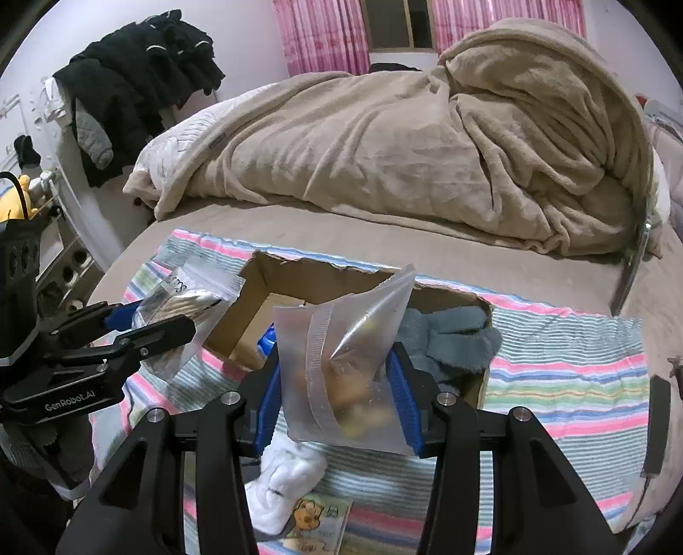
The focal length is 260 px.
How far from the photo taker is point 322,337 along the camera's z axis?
0.313 feet

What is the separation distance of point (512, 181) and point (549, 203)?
0.274 ft

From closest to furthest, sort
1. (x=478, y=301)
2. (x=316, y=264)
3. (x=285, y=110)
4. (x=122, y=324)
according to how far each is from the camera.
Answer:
(x=122, y=324) → (x=478, y=301) → (x=316, y=264) → (x=285, y=110)

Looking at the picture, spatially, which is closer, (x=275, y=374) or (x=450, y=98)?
(x=275, y=374)

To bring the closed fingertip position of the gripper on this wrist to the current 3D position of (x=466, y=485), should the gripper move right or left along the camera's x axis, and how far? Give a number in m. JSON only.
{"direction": "right", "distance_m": 0.028}

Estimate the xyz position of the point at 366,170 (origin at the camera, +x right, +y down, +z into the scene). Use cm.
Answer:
(4.7, -18.0, 40.6)

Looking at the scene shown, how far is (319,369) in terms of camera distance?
0.307 feet

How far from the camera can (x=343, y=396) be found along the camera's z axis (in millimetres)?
95

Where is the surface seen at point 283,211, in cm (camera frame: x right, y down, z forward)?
(-11.1, -14.0, 51.6)

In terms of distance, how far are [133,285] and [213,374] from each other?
0.241 metres

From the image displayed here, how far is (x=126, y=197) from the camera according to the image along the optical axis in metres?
1.252

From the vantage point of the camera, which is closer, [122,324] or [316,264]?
[122,324]

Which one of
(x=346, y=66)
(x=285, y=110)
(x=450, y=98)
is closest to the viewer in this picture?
(x=450, y=98)

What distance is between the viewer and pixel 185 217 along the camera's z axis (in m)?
0.575

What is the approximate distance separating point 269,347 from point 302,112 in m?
0.496

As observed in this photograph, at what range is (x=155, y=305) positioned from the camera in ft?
0.482

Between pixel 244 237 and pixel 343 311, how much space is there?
43.2 cm

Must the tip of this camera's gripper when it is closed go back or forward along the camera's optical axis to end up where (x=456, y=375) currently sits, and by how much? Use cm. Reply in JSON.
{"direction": "forward", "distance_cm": 6.2}

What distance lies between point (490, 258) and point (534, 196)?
0.133 m

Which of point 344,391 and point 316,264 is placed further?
point 316,264

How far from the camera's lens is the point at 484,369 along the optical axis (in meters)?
0.162

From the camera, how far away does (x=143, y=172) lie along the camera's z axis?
534mm

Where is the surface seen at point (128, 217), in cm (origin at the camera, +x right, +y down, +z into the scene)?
(-139.5, -41.9, 130.7)

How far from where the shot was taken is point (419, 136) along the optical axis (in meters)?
0.358

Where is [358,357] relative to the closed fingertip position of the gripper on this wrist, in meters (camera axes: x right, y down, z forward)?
(0.007, -0.007, -0.032)

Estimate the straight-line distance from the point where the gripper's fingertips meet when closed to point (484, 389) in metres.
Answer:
0.114

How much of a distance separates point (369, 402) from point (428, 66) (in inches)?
111.74
